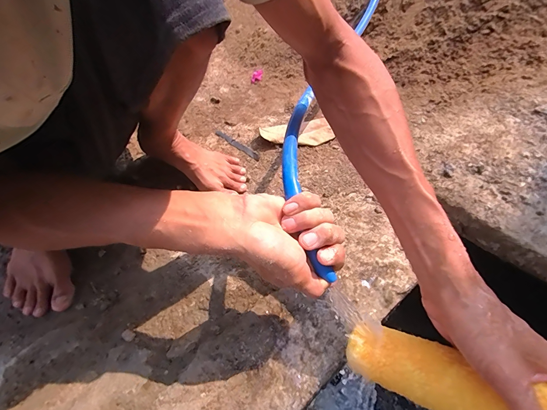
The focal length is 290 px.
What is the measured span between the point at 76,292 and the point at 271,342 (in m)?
0.36

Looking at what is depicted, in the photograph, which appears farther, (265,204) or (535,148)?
(535,148)

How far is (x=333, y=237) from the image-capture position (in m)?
0.29

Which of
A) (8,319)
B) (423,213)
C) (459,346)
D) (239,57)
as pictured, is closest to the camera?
(459,346)

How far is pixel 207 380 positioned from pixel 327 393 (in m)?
0.43

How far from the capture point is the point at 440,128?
57.2cm

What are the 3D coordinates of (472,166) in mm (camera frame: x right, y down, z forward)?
(330, -64, 485)

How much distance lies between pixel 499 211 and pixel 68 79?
53.8cm

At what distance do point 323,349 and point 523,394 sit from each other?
0.677 ft

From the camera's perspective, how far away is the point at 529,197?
427 mm

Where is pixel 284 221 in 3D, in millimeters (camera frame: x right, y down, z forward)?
(11, 17, 294)

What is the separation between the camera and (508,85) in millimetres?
577

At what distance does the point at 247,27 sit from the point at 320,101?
0.63 m

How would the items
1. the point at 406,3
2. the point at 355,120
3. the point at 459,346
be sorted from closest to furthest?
the point at 459,346 → the point at 355,120 → the point at 406,3

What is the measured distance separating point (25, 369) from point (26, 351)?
0.092 feet

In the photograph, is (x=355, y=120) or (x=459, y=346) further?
(x=355, y=120)

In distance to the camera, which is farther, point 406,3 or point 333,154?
point 406,3

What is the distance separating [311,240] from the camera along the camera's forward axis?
286 mm

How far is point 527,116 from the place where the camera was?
53.2cm

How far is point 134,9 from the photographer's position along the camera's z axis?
0.638ft

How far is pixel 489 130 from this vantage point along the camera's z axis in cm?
52.6

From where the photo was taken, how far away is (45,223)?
0.28 metres

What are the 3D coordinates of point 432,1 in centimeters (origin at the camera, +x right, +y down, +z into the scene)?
(37.8, -48.5, 69.5)
